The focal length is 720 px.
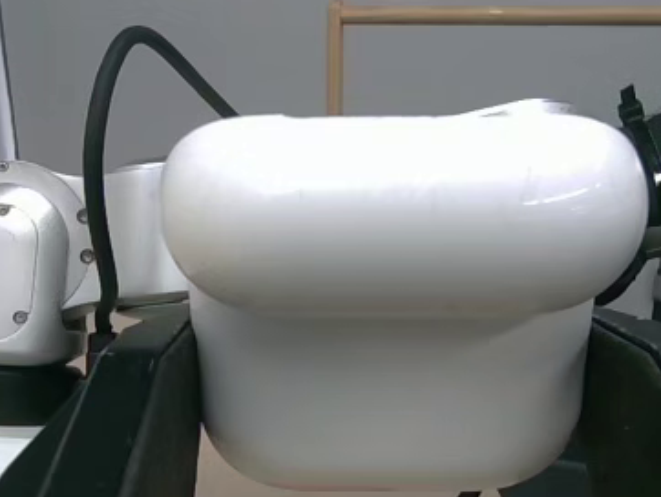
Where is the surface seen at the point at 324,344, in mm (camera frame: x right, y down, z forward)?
(-1, 12, 87)

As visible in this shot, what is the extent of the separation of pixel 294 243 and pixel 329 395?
2.4 centimetres

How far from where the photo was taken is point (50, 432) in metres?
0.067

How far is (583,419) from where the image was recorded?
0.093m

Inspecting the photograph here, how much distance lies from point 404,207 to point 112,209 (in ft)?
0.620

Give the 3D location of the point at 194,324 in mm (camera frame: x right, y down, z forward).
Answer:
(-17, 10, 91)

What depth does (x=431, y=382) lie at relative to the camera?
8.8 centimetres

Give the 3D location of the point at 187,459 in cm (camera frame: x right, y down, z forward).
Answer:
(-1.7, 2.5, 8.5)

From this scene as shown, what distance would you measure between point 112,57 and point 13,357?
10.2cm

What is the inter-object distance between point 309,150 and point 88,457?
0.121 ft

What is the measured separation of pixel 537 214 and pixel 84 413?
4.9 centimetres

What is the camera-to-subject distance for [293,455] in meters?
0.091

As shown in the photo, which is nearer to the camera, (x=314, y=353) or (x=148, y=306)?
(x=314, y=353)

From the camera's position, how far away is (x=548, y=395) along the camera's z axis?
0.088 meters

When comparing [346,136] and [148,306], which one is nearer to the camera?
[346,136]

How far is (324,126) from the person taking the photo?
7.8 centimetres

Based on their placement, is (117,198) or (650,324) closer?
(650,324)

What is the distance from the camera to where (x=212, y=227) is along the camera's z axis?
74mm

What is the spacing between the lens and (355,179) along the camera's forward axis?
0.074 metres

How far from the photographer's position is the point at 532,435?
0.089 meters
